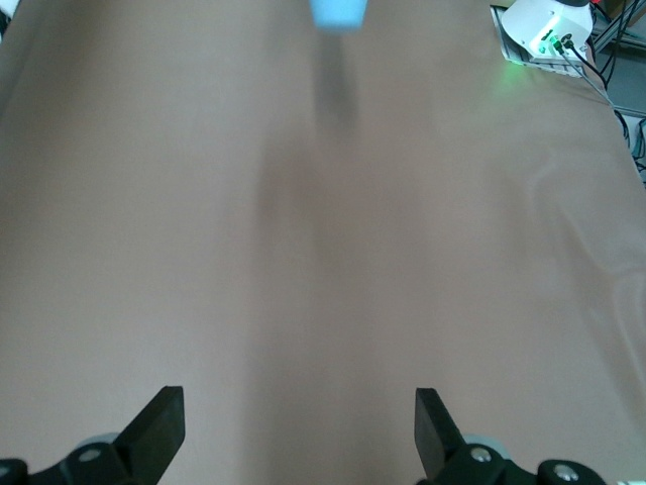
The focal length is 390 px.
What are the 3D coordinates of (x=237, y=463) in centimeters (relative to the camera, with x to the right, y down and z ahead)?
(-9.9, 24.1, 43.3)

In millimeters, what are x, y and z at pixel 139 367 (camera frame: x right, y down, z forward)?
(-215, 139, 448)

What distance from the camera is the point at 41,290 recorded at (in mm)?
457

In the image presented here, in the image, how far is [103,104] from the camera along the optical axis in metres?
0.579

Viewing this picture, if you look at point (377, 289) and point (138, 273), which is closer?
point (138, 273)

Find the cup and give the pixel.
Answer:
(338,12)

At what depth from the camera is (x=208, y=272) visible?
20.19 inches

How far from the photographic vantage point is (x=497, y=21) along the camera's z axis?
92.0 cm

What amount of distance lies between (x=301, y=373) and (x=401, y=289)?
7.40 inches

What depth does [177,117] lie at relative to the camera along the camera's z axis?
599 millimetres

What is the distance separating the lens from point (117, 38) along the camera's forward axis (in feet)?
2.082

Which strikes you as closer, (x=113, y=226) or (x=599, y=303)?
(x=113, y=226)

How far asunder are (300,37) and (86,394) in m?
0.675

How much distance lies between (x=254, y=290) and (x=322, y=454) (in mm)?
215

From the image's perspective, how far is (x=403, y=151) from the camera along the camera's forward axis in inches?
26.78

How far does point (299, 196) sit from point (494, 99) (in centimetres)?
49.2

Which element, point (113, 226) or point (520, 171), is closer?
point (113, 226)

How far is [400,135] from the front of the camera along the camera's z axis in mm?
694
